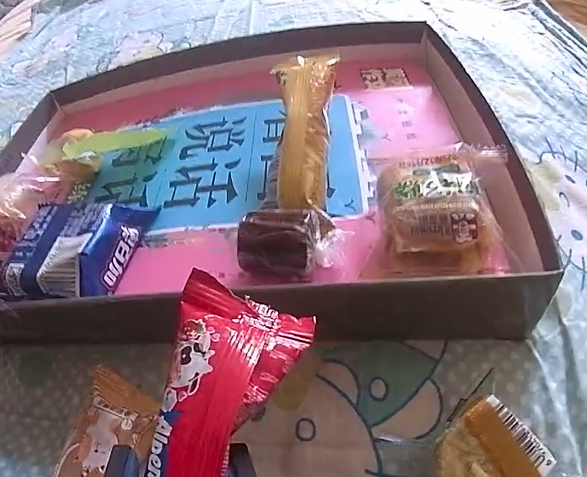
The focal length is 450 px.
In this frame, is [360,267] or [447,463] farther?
[360,267]

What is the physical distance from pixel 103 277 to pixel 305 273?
90 millimetres

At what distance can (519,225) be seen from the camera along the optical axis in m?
0.170

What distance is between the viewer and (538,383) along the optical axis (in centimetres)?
14.2

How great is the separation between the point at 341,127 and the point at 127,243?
138 mm

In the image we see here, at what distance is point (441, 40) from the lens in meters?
0.263

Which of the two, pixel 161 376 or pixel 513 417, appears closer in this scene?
pixel 513 417

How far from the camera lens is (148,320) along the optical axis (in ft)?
0.532

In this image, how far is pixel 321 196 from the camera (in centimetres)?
19.7

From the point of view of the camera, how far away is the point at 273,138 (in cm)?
25.5

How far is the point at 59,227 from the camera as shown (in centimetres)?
19.6

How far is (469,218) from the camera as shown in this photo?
154 millimetres

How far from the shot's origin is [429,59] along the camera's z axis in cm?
28.6

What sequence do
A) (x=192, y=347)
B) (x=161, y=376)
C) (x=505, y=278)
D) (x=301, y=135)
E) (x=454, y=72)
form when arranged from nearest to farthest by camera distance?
(x=192, y=347) → (x=505, y=278) → (x=161, y=376) → (x=301, y=135) → (x=454, y=72)

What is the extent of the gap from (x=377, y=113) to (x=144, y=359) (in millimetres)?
192

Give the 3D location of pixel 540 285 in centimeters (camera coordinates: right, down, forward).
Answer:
(8.7, 1.0, 13.8)

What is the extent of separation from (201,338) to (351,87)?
22.6 centimetres

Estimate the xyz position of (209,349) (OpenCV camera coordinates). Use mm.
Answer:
(-21, 28, 108)

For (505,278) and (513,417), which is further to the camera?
(505,278)

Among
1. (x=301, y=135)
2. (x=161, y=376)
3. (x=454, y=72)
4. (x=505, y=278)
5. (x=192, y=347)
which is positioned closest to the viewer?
(x=192, y=347)

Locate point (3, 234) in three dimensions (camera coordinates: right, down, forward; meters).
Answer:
(-0.157, -0.009, 0.208)

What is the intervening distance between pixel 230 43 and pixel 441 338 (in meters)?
0.251

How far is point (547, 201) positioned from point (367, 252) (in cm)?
10.8
